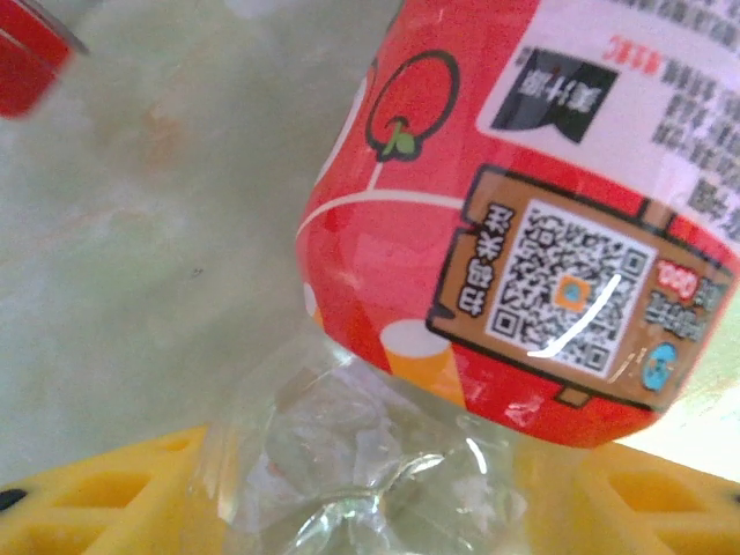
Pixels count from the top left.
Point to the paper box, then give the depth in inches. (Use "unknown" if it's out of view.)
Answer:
unknown
Can you see the red label? True or false?
Answer:
True
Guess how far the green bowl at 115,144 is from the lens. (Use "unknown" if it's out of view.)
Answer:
unknown
Along the viewing direction, how far away is the surface at 246,488?
Answer:
About 3.9 inches
